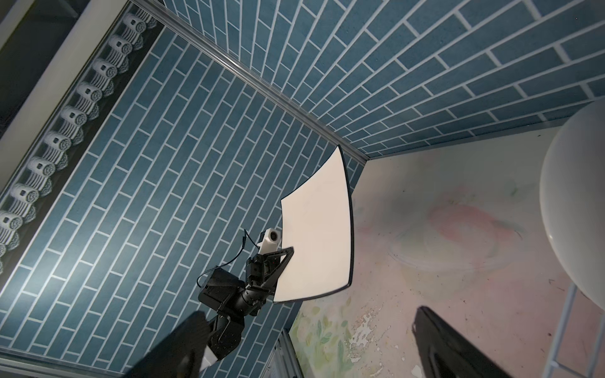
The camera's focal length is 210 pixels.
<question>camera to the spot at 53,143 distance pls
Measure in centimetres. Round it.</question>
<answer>61cm</answer>
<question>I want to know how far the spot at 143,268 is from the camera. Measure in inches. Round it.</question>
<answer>27in</answer>
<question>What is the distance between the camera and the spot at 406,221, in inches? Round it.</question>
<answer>22in</answer>
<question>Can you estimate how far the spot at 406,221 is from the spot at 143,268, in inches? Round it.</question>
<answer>32in</answer>
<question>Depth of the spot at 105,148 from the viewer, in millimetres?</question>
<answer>652mm</answer>
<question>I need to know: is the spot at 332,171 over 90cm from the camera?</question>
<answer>No</answer>
